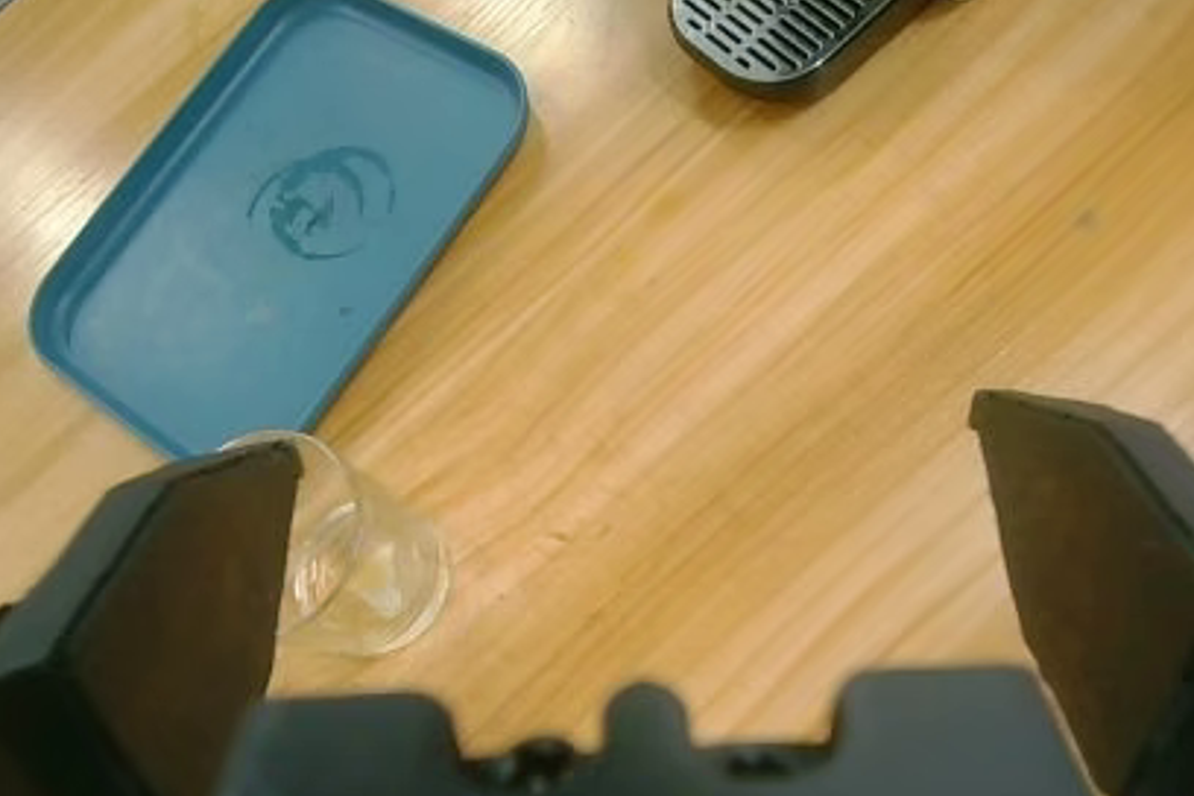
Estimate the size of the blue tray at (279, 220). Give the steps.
True size ≈ 24.0 cm
Edges: (127, 421), (427, 20)
Apparent size = √((427 - 127)² + (421 - 20)²) = 501 px
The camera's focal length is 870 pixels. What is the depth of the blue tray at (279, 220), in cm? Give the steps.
Distance from the camera = focal length · true size / apparent size = 870 · 24.0 / 501 = 41.7 cm
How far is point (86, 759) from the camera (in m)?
0.076
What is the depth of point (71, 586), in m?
0.079
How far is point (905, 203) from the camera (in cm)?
36.0
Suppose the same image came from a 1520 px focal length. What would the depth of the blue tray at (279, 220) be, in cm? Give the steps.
Distance from the camera = focal length · true size / apparent size = 1520 · 24.0 / 501 = 72.8 cm
